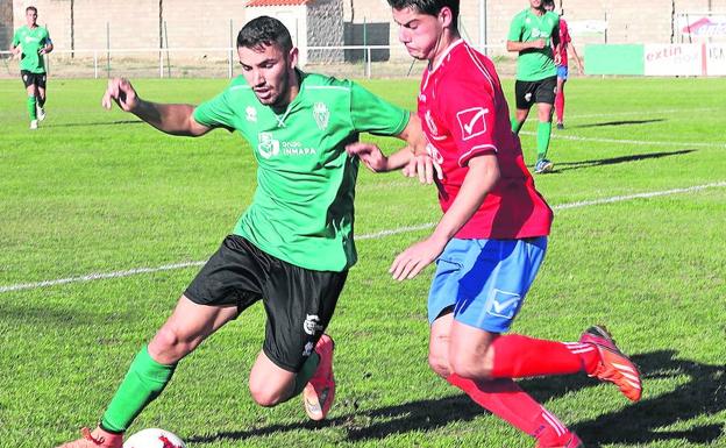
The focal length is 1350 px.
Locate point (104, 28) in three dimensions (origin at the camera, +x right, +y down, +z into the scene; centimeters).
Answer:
(-1241, -937, 6475)

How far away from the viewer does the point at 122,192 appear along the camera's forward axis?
13.9m

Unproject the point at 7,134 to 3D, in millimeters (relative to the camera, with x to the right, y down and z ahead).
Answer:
(-5192, -1309, 19734)

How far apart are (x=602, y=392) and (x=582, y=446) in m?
1.16

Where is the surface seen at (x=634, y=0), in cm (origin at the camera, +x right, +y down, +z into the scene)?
(1099, -904, 5466)

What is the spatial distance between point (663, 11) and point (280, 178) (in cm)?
5094

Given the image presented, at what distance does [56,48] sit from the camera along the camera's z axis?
65.9 meters

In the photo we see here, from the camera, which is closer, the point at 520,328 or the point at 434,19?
the point at 434,19

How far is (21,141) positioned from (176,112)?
13787mm

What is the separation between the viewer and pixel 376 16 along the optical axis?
2419 inches

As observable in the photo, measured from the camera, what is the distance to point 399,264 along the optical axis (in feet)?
13.7

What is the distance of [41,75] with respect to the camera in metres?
22.4

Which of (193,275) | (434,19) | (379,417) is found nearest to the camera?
(434,19)

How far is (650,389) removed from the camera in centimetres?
604

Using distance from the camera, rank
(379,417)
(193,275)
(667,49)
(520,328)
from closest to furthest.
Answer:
(379,417)
(520,328)
(193,275)
(667,49)

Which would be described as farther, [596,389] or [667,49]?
[667,49]

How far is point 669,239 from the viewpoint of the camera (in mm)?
10516

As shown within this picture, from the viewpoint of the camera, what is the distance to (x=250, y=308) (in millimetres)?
7984

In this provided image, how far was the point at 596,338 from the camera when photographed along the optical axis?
214 inches

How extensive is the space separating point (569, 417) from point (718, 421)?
0.60 metres

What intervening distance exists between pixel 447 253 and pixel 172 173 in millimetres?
10932

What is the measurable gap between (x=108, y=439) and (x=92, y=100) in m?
25.8
